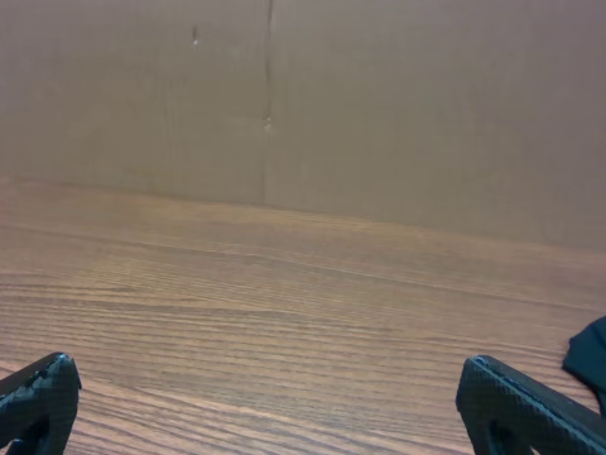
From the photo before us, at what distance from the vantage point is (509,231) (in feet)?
2.074

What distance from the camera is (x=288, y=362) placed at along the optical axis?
13.85 inches

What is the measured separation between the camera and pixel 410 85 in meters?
0.548

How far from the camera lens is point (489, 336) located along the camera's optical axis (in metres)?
0.414

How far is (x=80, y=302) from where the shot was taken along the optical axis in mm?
389

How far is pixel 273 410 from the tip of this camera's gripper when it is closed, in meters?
0.235

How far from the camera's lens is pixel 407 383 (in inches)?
13.62

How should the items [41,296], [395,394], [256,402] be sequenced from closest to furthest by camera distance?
[256,402]
[395,394]
[41,296]

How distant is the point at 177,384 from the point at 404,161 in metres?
0.429

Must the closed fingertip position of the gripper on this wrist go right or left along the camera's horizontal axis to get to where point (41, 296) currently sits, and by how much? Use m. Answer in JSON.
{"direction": "left", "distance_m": 0.255}

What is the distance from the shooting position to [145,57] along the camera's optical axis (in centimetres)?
55.3

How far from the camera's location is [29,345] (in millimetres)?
330

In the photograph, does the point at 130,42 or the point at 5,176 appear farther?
the point at 5,176

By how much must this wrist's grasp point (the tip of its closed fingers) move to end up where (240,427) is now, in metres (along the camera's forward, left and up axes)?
(0.194, 0.036, -0.108)

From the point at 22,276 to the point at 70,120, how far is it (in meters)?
0.294

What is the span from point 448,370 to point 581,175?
1.272ft

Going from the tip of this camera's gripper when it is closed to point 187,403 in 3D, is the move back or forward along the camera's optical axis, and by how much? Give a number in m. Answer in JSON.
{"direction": "forward", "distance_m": 0.207}

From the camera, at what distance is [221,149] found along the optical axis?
60.8cm

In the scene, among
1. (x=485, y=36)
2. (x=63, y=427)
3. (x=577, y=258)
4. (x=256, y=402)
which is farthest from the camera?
(x=577, y=258)

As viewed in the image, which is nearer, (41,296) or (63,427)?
(63,427)

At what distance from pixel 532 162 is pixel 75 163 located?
68.5 cm

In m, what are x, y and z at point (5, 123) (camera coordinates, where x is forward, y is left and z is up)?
(0.613, 0.477, 0.168)

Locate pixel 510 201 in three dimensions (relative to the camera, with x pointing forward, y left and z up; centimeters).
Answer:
(61.1, -29.5, 3.7)

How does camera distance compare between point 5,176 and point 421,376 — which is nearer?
point 421,376

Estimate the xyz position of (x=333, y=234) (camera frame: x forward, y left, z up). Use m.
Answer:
(0.587, -0.042, -0.010)

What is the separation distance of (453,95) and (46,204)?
59.6cm

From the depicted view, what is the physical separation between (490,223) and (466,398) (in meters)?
0.584
